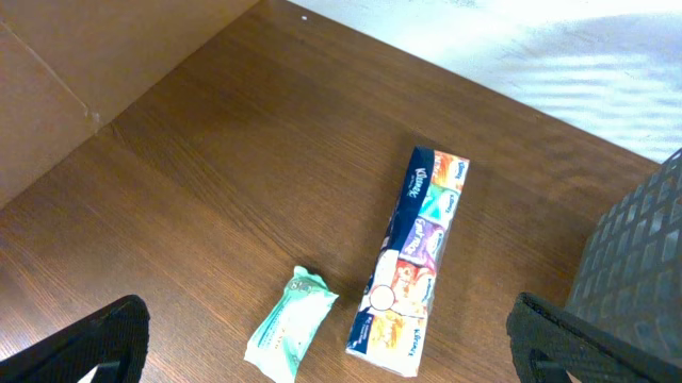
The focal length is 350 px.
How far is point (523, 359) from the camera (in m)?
0.090
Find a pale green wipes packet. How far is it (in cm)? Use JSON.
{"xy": [280, 339], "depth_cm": 37.2}
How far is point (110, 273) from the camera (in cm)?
44.3
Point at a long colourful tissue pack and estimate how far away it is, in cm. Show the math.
Pixel: (387, 336)
Opposite edges: (380, 253), (438, 267)
Size in the image = √((438 − 380)² + (267 − 253)²) = 60 px
Actual size ≈ 6.5 cm
Distance = focal length × actual size / size in the image = 350 × 6.5 / 60 = 37.9 cm
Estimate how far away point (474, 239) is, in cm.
45.5
